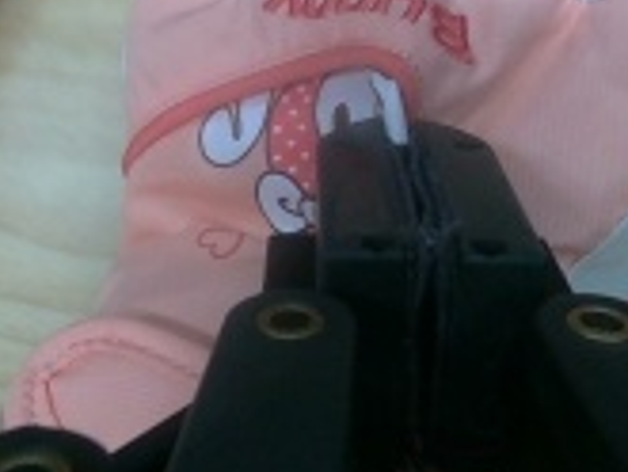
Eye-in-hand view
The camera sees point [561, 1] at a depth of 12.7 cm.
The camera sees the pink glove at [500, 24] at a depth of 12.7 cm.
From the look of it, point [435, 454] is 8.5 cm from the camera.
